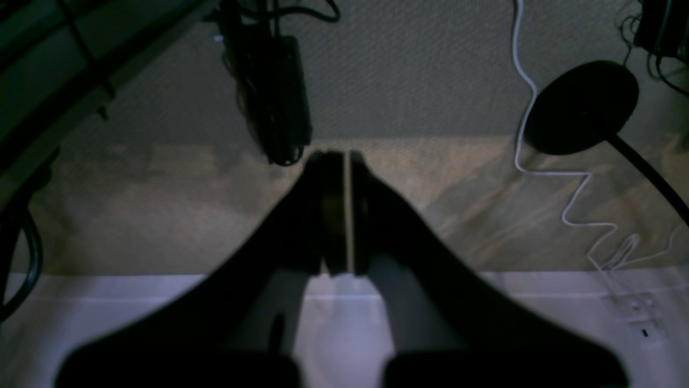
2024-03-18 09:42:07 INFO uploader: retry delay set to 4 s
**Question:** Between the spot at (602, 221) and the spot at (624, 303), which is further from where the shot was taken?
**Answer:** The spot at (624, 303)

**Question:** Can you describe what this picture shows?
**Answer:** A dim view past a dark, blurry gripper shows a grey textured surface, a brownish strip and a pale area, with black items, a round black disc and several loose cables around.

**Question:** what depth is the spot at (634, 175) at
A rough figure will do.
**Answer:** Approximately 78 centimetres

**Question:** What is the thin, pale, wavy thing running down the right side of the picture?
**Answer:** It looks like a thin white cable or cord.

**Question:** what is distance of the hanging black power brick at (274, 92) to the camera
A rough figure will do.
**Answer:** Approximately 54 centimetres

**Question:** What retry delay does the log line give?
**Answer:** The retry delay is 4 s.

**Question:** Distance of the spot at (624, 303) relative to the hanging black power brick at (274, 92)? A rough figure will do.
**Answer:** Approximately 152 centimetres

